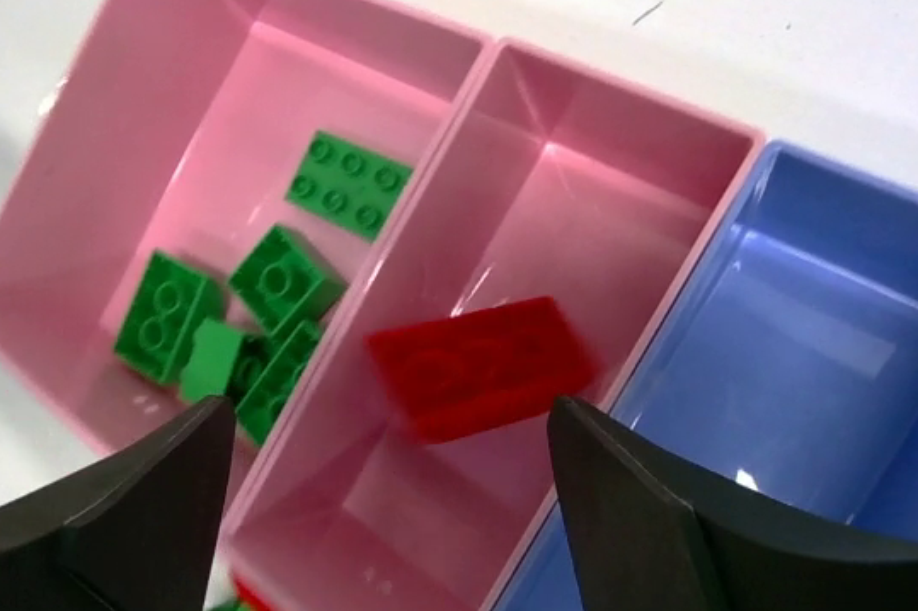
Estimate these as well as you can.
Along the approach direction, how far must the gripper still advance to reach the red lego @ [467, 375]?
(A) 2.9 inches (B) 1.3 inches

(B) 1.3 inches

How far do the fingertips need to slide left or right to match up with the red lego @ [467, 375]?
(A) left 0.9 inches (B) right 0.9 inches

(B) right 0.9 inches

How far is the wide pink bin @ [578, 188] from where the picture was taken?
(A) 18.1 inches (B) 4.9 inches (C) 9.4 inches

(C) 9.4 inches

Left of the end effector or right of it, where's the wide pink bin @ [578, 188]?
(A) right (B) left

(A) right

